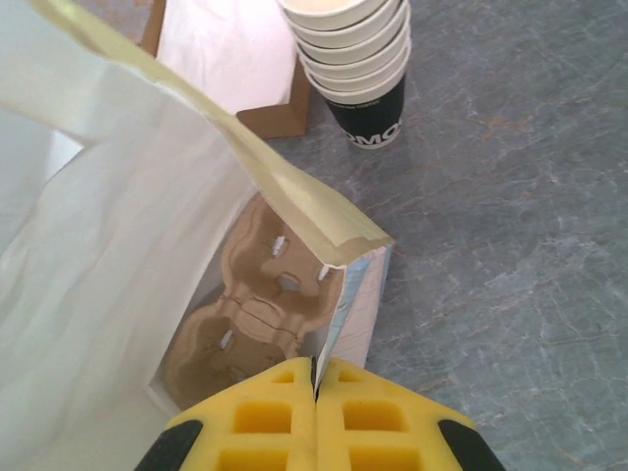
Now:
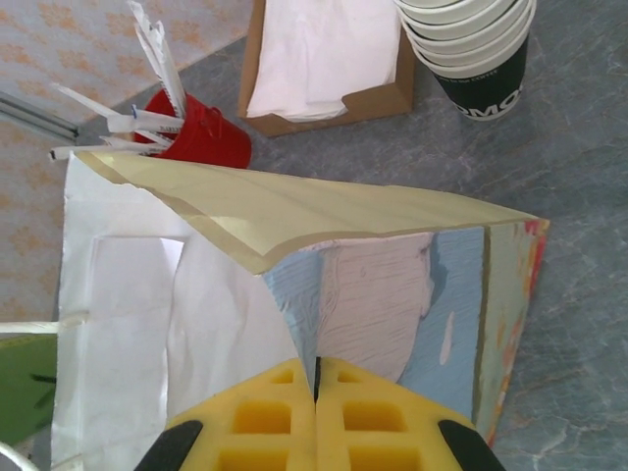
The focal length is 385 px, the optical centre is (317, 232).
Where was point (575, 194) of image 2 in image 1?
[443, 220]
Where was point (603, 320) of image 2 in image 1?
[464, 332]
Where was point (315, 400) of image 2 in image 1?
on the gripper
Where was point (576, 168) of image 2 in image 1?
[444, 196]
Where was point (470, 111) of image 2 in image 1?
[357, 138]
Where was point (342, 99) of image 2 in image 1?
[237, 115]
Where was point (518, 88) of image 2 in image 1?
[398, 122]
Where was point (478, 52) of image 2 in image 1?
[362, 80]
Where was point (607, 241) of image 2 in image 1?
[468, 262]
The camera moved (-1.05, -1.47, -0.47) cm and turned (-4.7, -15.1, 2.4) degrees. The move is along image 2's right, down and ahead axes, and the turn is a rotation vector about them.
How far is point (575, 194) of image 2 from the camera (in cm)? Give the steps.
Match in image 1: (443, 220)
Lens distortion: small
Without the rotation = (443, 220) rotated by (4.7, 15.1, -2.4) degrees = (569, 176)
Parallax in y = 176 - 194 = -18 px
Pixels from centre = 176 - 232 = -56 px
Depth = (focal length * move down - pixels from centre * move ahead) / parallax = (385 * (-1.47) - (-56) * (-0.47)) / (-18) = (-565.95 - 26.32) / (-18) = -592.27 / (-18) = 32.9 cm
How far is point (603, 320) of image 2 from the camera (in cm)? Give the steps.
Match in image 1: (464, 332)
Lens distortion: small
Without the rotation = (464, 332) rotated by (4.7, 15.1, -2.4) degrees = (597, 302)
Parallax in y = 302 - 320 = -18 px
Pixels from centre = 302 - 232 = 70 px
Depth = (focal length * move down - pixels from centre * move ahead) / parallax = (385 * (-1.47) - 70 * (-0.47)) / (-18) = (-565.95 - (-32.9)) / (-18) = -533.05 / (-18) = 29.6 cm
